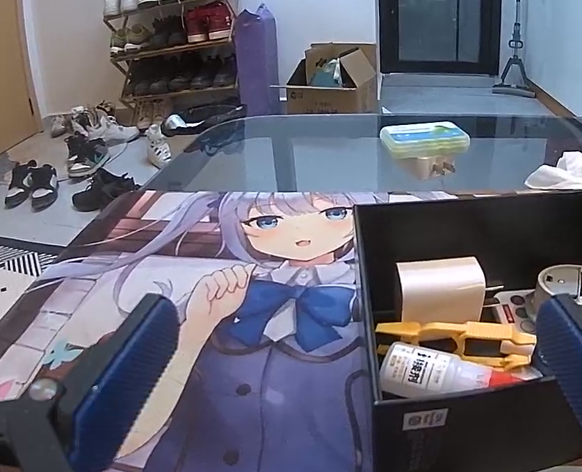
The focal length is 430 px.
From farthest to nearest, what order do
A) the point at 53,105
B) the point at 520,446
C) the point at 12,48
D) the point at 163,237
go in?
the point at 53,105, the point at 12,48, the point at 163,237, the point at 520,446

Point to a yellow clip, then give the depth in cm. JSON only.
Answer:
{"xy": [459, 339], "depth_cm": 18.5}

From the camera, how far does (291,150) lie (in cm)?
48.6

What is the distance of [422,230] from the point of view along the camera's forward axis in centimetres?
21.0

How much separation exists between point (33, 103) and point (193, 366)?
2.79m

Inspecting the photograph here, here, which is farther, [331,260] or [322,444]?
[331,260]

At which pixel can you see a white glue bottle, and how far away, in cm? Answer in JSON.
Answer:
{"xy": [432, 366], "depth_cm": 18.0}

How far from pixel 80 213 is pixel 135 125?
854mm

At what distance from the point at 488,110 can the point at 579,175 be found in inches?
76.25

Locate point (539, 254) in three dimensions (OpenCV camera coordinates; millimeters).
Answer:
(140, 14, 213)

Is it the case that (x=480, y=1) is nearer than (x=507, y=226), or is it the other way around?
(x=507, y=226)

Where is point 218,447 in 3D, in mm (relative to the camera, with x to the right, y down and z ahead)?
(-36, 99, 180)

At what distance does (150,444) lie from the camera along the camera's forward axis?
182 mm

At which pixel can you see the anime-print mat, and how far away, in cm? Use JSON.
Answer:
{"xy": [251, 406], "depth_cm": 20.0}

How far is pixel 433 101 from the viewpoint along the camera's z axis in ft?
7.12

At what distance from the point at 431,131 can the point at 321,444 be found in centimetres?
32.1

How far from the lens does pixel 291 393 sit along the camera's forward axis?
0.670 feet

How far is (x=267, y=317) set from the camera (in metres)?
0.25

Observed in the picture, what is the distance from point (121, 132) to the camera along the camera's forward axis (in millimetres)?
1933

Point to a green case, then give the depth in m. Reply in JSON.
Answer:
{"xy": [425, 136], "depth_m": 0.386}

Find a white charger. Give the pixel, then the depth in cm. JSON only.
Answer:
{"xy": [439, 284], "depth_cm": 19.6}

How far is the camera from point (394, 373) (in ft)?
0.61

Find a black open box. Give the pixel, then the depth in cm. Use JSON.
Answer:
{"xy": [506, 434], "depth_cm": 11.9}
